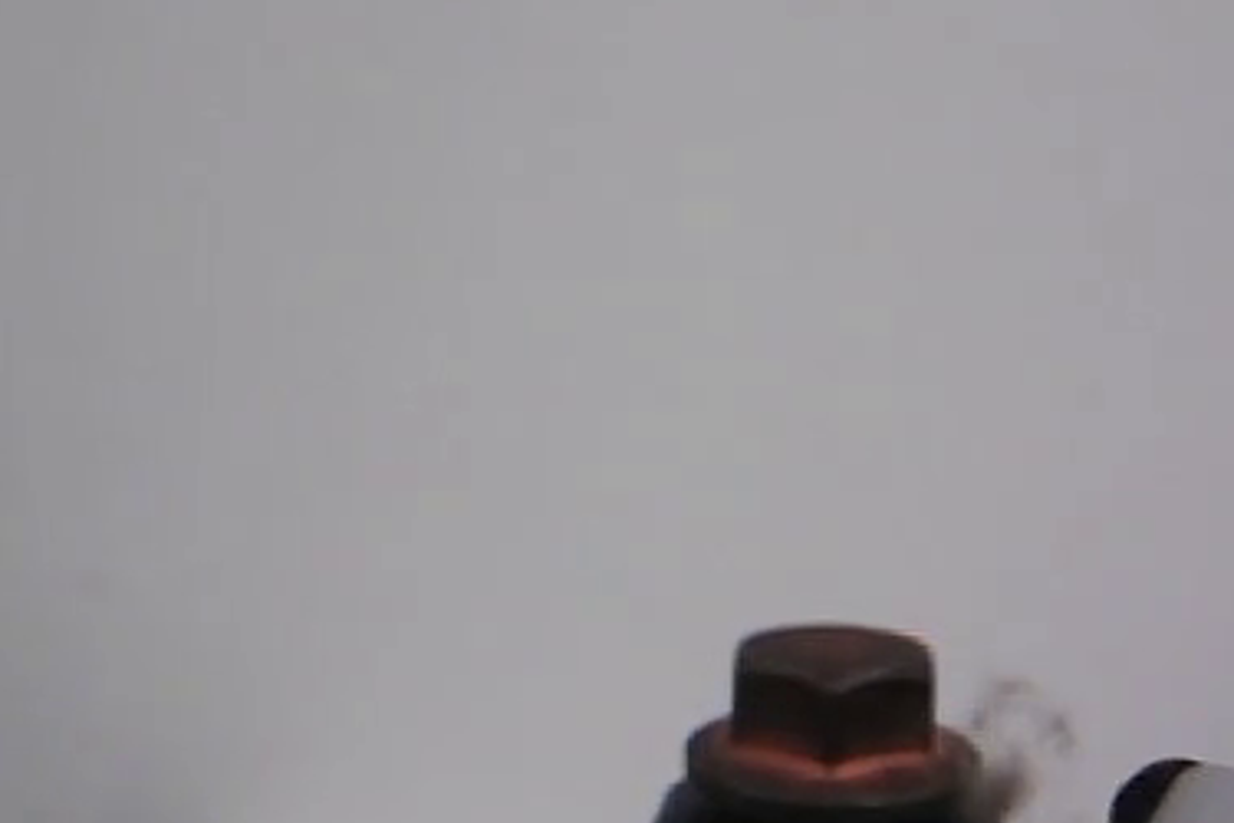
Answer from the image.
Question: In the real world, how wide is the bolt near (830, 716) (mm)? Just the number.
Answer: 14

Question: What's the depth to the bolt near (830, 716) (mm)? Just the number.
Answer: 105

